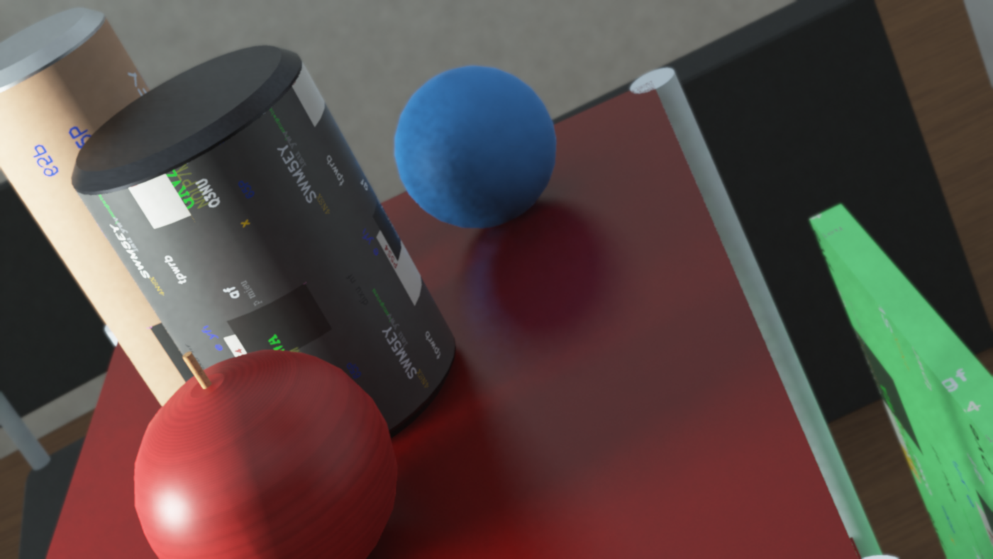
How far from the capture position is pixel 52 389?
2220 mm

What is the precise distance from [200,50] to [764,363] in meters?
2.990

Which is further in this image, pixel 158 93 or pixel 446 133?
pixel 446 133

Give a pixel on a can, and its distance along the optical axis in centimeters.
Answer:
(263, 229), 42.0 centimeters

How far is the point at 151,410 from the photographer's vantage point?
0.548 metres

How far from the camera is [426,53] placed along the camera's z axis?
338.5 centimetres

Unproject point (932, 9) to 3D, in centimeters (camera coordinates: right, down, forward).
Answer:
(94.1, -58.3, 333.6)

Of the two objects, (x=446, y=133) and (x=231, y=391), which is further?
(x=446, y=133)

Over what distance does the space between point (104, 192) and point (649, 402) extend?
0.517 feet

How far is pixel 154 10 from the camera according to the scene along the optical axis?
321.7 centimetres

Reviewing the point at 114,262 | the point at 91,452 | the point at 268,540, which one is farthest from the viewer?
the point at 91,452

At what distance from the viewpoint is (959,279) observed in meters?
2.221

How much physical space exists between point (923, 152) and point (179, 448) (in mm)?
1884

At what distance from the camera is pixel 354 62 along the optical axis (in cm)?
335.6

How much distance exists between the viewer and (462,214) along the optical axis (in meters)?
0.527

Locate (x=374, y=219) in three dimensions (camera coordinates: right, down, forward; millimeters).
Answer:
(-36, -17, 449)

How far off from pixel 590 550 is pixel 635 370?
0.072 metres

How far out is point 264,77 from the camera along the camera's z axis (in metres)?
0.425
